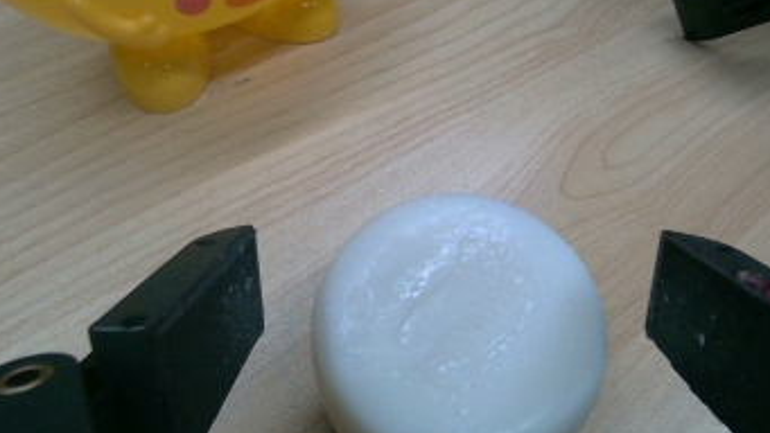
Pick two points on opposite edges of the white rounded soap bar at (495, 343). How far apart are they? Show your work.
Physical size: about 6.0 cm
Edge pixels: (315, 343), (604, 343)
Size in the image = 604 - 315 = 289 px
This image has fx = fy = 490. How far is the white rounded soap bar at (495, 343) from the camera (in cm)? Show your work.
Depth = focal length * physical size / size in the image = 490 * 6.0 / 289 = 10.2 cm
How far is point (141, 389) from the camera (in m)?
0.063
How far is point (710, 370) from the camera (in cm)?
7.8
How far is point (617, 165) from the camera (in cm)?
17.2
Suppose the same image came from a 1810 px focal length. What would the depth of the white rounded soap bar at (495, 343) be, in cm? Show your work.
Depth = focal length * physical size / size in the image = 1810 * 6.0 / 289 = 37.6 cm
